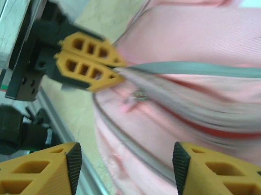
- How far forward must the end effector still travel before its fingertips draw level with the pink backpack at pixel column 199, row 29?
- About 143 millimeters
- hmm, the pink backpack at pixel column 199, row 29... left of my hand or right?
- Right
